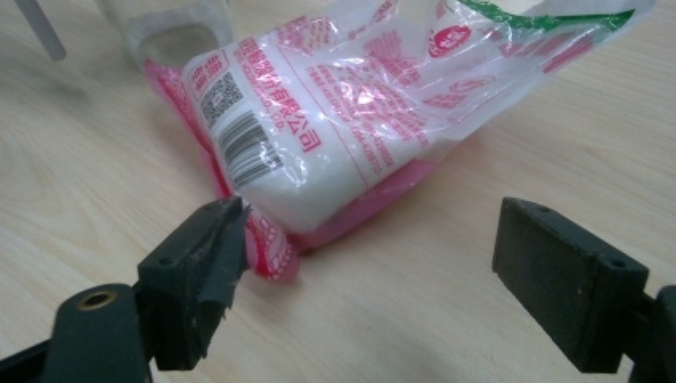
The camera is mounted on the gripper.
I'm checking: pixel (440,149) further than 5.6 cm from the camera?
yes
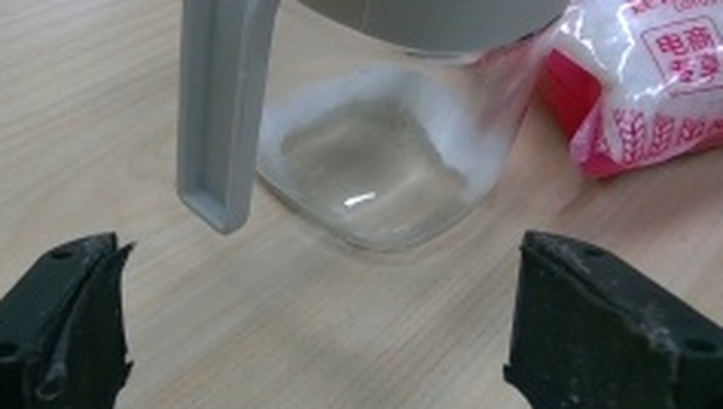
I'm checking: pixel (358,358) further than 9 cm from the camera?
yes
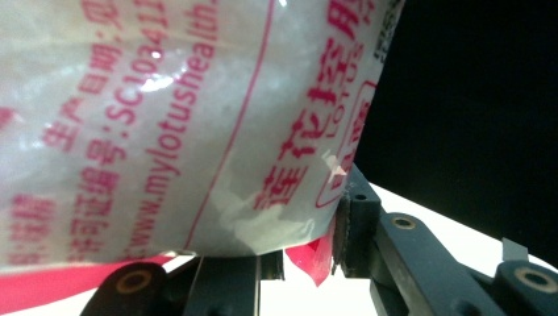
I'm checking: the bag @ (198,119) further than 2 cm from the camera?
yes
